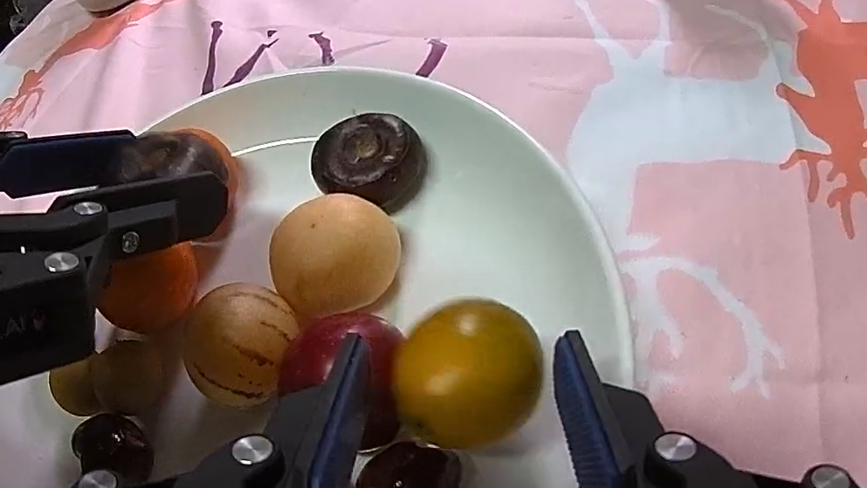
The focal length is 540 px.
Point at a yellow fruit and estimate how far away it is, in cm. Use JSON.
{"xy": [469, 372], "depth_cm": 12.2}
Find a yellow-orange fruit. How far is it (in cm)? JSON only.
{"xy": [241, 333], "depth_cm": 14.5}
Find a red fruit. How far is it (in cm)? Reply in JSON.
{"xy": [308, 360], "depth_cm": 13.8}
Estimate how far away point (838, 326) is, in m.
0.153
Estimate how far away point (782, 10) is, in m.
0.257
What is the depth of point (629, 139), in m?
0.220
